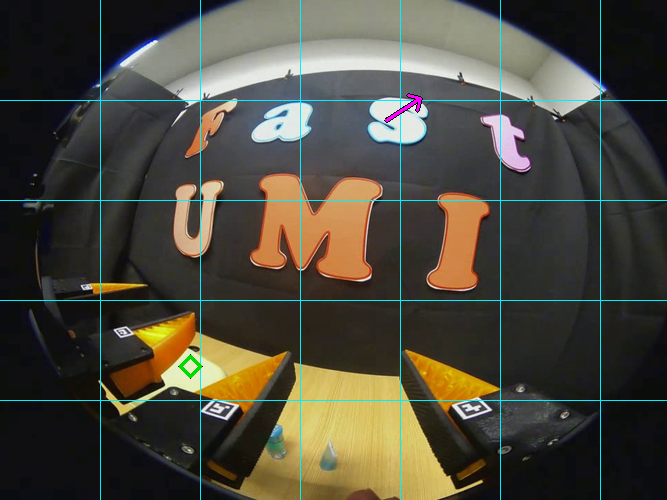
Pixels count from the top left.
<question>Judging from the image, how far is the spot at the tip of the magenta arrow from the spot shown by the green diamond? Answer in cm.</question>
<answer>About 118.0 centimeters apart.</answer>
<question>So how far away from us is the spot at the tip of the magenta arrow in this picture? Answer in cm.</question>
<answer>54.6 centimeters.</answer>
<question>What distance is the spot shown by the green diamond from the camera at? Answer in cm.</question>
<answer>The spot shown by the green diamond sits about 45.4 centimeters away.</answer>
